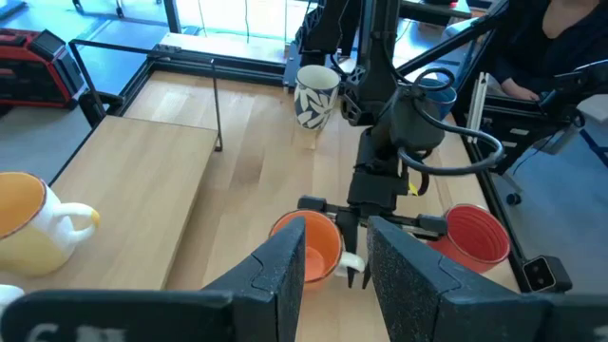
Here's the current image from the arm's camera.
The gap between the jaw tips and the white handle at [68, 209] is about 33.3 centimetres.
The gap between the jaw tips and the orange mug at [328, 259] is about 26.7 centimetres.
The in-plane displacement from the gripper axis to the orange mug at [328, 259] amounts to 1.4 centimetres to the right and 16.3 centimetres down.
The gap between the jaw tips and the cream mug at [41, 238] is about 34.2 centimetres.
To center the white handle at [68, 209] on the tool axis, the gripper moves 26.0 centimetres to the left and 8.8 centimetres down.
